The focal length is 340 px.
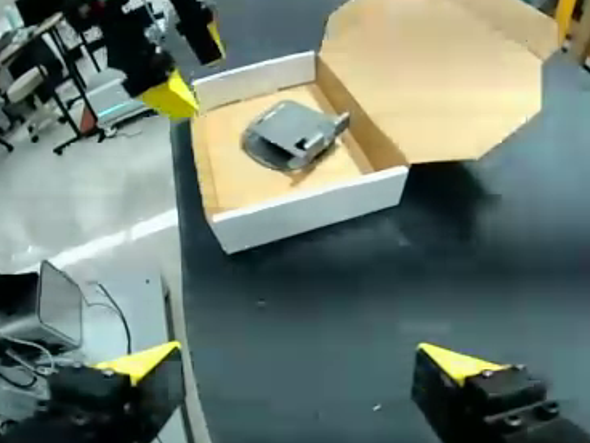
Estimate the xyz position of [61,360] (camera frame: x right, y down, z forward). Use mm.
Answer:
(-725, 432, 795)

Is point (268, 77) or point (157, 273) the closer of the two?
point (268, 77)

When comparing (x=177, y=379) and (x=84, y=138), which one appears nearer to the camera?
(x=177, y=379)

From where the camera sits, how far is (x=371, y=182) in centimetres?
23.0

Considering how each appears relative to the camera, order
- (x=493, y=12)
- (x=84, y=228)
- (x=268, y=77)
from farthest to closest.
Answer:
(x=84, y=228) → (x=268, y=77) → (x=493, y=12)

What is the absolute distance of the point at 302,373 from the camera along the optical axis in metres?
0.197

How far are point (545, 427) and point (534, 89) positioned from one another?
0.223m

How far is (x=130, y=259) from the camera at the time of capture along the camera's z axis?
1.143m

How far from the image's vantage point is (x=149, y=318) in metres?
0.914

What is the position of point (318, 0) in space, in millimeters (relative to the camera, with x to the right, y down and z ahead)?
(46, -434, 559)

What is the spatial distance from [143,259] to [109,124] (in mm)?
903

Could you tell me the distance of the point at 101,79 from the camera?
1.456 meters

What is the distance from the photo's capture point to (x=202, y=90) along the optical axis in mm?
335

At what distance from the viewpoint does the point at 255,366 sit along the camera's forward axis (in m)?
0.202

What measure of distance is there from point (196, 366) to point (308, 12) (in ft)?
1.907

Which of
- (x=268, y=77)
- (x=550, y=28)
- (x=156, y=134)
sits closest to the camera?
(x=550, y=28)

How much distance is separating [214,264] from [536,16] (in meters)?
0.332

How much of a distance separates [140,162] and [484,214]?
1525mm

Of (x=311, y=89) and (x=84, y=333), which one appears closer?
(x=311, y=89)

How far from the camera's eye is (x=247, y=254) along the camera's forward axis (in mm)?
251

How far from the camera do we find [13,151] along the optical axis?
5.906 feet

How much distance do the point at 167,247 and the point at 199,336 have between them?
1.024m

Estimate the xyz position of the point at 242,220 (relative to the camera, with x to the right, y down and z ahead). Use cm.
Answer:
(-3.5, 0.0, 22.2)
